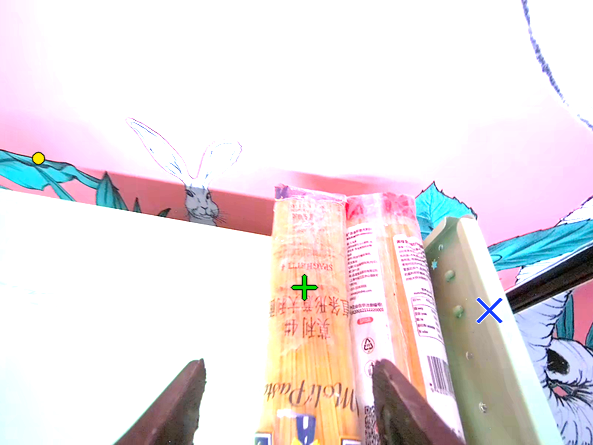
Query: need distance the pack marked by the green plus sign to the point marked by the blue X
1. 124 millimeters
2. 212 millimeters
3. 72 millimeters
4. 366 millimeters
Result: 1.
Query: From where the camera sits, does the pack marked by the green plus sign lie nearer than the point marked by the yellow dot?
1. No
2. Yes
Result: 2.
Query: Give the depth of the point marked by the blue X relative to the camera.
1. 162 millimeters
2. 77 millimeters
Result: 1.
